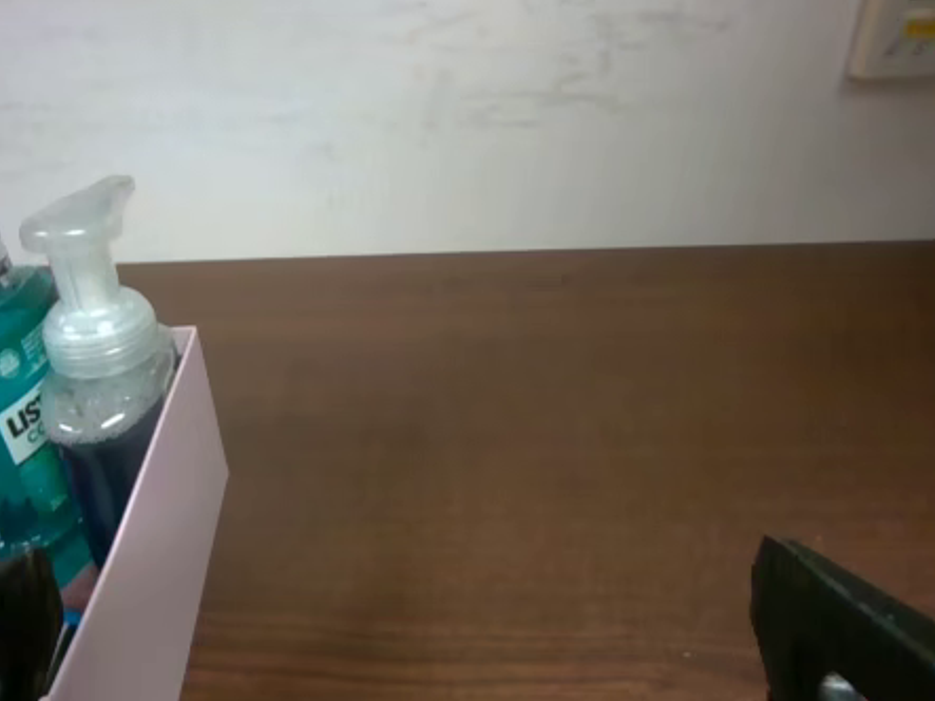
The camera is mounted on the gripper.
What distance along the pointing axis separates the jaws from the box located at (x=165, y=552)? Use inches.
around 5.1 in
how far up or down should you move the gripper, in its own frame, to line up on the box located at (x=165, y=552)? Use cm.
down 11.3 cm
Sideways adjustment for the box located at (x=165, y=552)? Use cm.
left 8.5 cm
